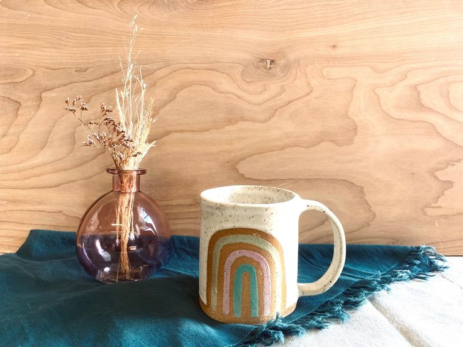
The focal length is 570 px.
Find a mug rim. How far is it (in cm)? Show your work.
Position in the image: (246, 204)
Endpoints: (199, 195), (297, 195)
Size in pixels = 297 - 199 = 98 px
True size ≈ 8.2 cm
Depth = focal length · true size / size in pixels = 570 · 8.2 / 98 = 47.7 cm
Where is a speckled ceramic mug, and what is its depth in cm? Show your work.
Position in the image: (256, 253)
Endpoints: (241, 322), (271, 188)
Size in pixels = √((271 - 241)² + (322 - 188)²) = 137 px
True size ≈ 11.1 cm
Depth = focal length · true size / size in pixels = 570 · 11.1 / 137 = 46.2 cm
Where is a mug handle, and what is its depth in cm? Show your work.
Position in the image: (336, 253)
Endpoints: (323, 292), (328, 208)
Size in pixels = √((328 - 323)² + (292 - 208)²) = 84 px
True size ≈ 7.2 cm
Depth = focal length · true size / size in pixels = 570 · 7.2 / 84 = 48.9 cm
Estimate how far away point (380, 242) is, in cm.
60.9
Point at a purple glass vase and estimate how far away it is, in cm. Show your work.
Position in the image: (123, 232)
Endpoints: (114, 281), (134, 170)
Size in pixels = √((134 - 114)² + (281 - 170)²) = 113 px
True size ≈ 10.6 cm
Depth = focal length · true size / size in pixels = 570 · 10.6 / 113 = 53.5 cm
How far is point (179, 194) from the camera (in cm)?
59.9
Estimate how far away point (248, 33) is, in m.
0.582
